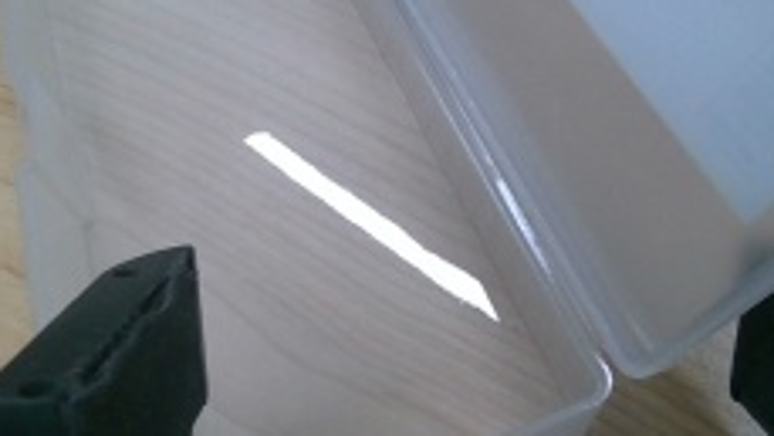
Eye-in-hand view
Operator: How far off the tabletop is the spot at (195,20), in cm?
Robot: 0.0 cm
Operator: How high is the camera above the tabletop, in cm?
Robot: 11.1 cm
